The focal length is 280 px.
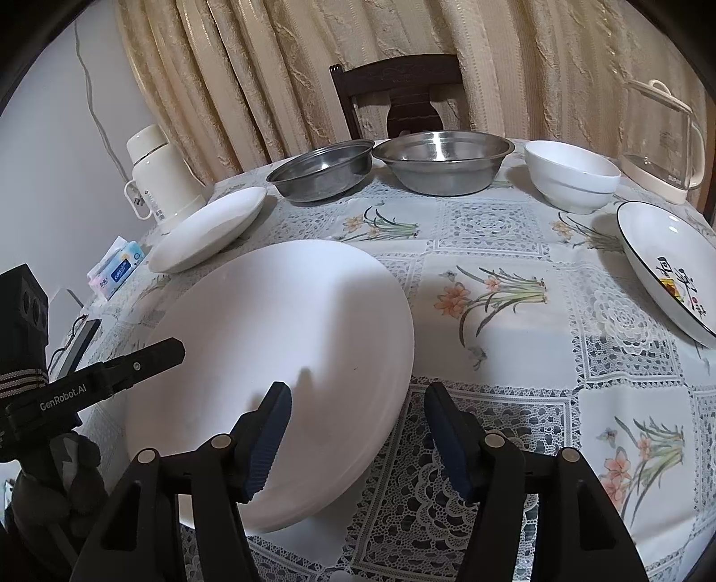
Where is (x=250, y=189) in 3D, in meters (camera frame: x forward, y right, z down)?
(0.376, -0.171, -0.197)

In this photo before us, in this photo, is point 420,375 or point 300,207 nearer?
point 420,375

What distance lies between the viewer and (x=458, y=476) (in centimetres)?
6.8

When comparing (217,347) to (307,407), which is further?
(217,347)

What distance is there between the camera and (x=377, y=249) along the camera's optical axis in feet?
0.742

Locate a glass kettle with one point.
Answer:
(657, 138)

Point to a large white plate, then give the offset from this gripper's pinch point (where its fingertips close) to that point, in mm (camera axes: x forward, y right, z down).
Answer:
[278, 331], offset (55, -57, -25)

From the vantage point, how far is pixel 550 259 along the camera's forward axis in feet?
0.562

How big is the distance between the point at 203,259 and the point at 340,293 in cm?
21.5

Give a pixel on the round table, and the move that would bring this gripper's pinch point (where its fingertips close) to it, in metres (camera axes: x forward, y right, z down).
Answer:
(514, 313), offset (0.021, 0.094, -0.037)

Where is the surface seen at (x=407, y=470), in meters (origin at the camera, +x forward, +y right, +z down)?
(0.109, 0.021, 0.070)

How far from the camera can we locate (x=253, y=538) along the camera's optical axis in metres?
0.096

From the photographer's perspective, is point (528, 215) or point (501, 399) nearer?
point (501, 399)

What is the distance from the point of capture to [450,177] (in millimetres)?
234

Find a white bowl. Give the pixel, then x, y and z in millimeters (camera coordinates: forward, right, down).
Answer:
(572, 175), at (167, 190, -124)

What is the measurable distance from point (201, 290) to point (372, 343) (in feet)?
0.514

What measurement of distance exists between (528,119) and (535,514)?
71.2cm

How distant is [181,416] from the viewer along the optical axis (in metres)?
0.150

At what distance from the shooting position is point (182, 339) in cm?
18.5

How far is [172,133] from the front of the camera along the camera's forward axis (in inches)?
30.19

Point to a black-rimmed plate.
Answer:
(662, 263)

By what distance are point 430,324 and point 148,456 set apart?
0.505 feet
